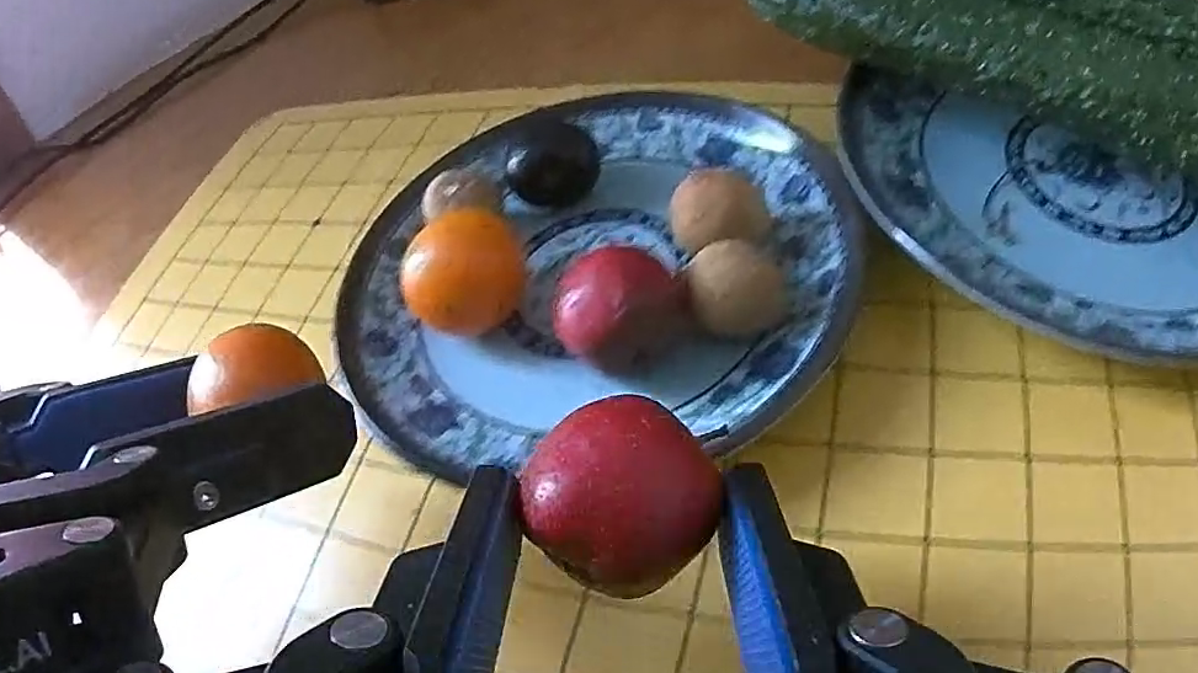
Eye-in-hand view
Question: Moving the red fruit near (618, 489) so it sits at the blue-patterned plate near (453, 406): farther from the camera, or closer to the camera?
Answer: farther

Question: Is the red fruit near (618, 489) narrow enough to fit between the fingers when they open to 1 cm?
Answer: nope

